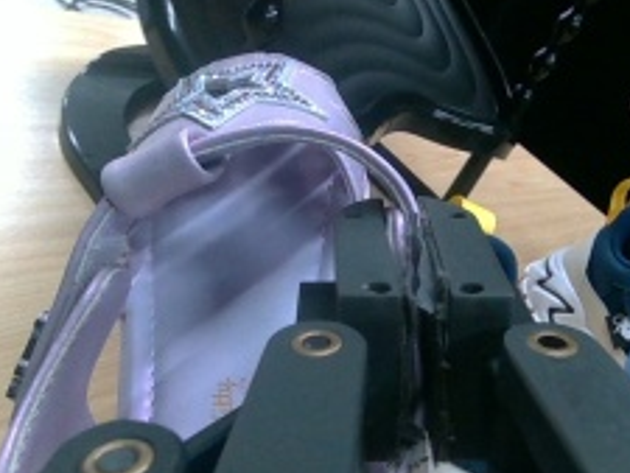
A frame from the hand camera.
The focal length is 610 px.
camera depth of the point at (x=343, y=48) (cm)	35
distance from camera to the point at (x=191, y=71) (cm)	26
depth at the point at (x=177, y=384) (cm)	12
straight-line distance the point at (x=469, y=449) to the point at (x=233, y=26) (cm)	26
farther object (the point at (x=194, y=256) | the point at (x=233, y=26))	point at (x=233, y=26)
